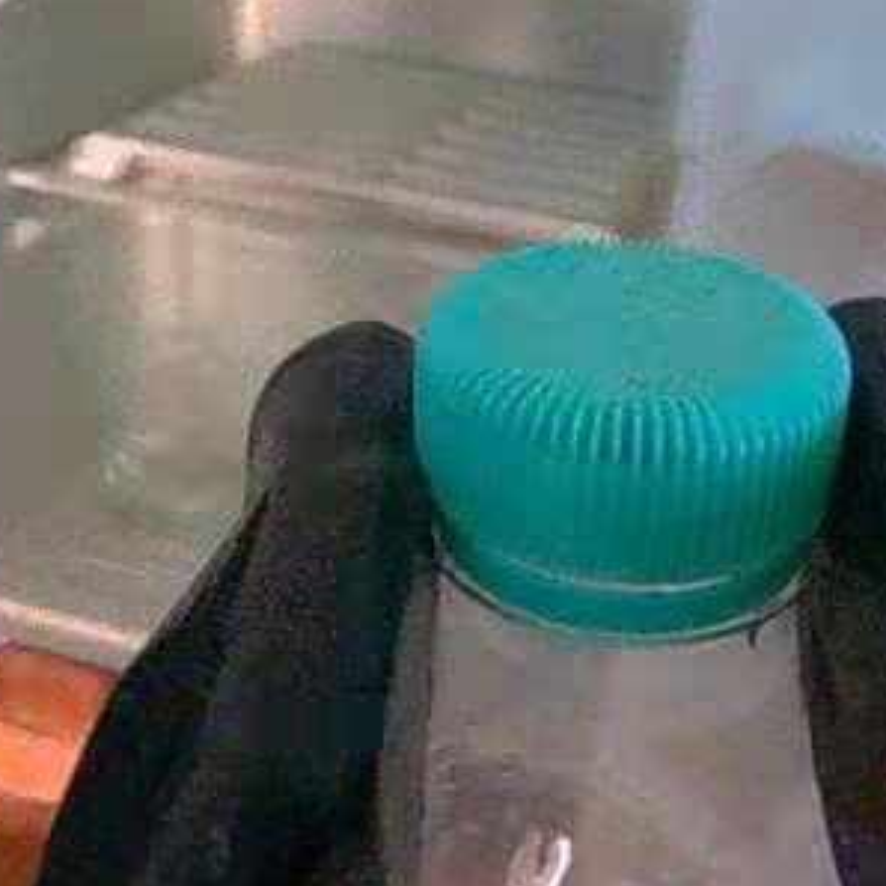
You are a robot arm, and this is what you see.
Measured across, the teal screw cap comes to 3cm.
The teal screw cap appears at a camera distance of 7cm.
